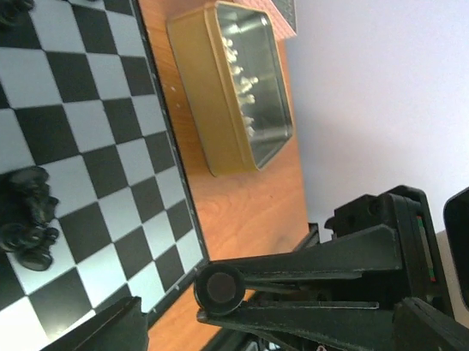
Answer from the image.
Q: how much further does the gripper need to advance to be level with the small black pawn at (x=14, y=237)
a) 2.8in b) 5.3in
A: a)
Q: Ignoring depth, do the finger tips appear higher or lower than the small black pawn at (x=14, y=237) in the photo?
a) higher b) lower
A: b)
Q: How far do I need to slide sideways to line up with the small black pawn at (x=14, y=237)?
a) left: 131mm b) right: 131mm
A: a)
